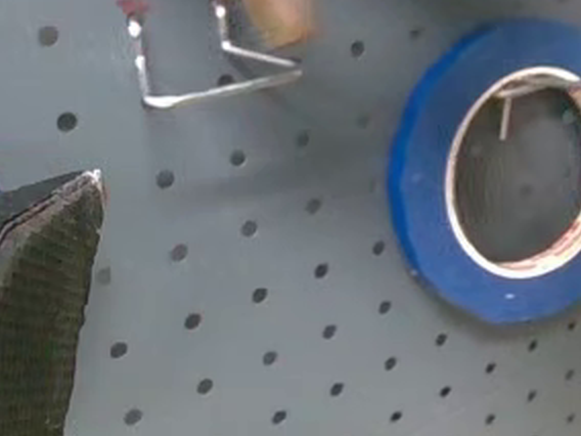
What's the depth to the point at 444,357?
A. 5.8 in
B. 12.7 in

B. 12.7 in

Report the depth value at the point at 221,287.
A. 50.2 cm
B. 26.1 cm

B. 26.1 cm

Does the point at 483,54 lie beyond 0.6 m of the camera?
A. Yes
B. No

B. No

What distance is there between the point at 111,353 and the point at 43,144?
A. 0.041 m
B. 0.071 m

B. 0.071 m

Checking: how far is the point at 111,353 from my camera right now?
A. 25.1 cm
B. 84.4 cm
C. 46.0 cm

A. 25.1 cm

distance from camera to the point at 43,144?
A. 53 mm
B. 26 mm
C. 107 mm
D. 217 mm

D. 217 mm

